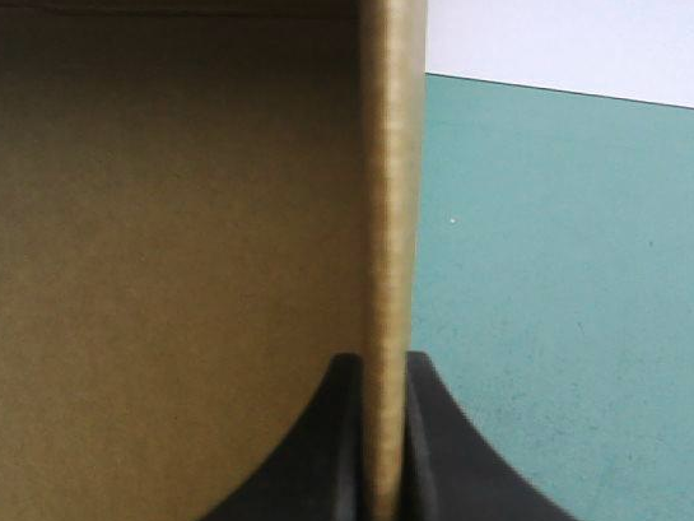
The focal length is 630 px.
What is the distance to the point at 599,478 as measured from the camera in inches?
15.18

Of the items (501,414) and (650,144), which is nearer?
(501,414)

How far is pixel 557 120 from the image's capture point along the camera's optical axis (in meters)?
0.515

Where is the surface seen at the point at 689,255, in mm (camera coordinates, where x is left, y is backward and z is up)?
(-248, -450, 4)

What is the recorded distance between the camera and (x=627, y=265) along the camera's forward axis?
1.475 feet

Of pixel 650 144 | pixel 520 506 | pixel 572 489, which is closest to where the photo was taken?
pixel 520 506

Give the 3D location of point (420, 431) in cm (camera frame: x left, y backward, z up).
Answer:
(-1.0, -9.0, -2.4)

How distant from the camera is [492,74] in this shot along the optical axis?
54.0cm

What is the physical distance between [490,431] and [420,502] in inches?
13.68

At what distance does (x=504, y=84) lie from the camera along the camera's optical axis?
0.537 meters

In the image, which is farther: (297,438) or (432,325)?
(432,325)

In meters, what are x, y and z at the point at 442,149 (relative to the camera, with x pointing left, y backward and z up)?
(-0.078, -0.507, 0.090)

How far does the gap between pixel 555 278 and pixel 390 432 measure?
0.387m

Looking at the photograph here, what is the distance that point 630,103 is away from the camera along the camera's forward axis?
0.518 metres

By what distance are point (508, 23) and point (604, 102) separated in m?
0.108

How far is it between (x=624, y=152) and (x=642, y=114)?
0.045 m

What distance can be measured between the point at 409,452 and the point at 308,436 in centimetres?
1.4

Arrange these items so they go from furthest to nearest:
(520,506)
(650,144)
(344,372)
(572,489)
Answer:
(650,144) > (572,489) > (344,372) > (520,506)

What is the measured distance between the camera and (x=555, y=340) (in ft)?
1.401

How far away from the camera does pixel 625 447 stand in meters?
0.393

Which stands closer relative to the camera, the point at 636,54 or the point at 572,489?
the point at 572,489

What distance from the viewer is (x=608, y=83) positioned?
0.525 m

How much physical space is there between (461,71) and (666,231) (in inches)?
8.46
